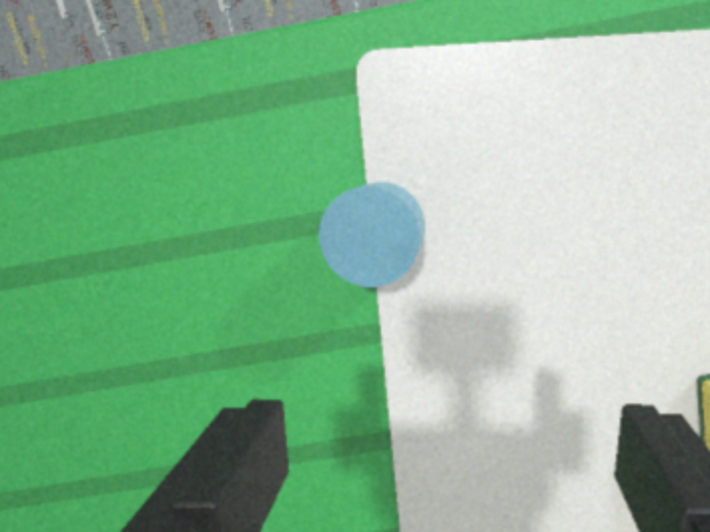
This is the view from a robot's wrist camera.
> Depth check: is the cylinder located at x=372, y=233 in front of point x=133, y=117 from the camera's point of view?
Yes
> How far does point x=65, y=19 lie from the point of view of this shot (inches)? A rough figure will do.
Somewhere near 47 in.
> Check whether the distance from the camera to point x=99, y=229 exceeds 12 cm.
Yes
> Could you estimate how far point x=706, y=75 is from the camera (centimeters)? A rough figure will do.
Maybe 23 cm.
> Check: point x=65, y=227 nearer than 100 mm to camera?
No
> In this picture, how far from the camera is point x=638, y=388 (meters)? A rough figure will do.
Looks like 0.26 m.
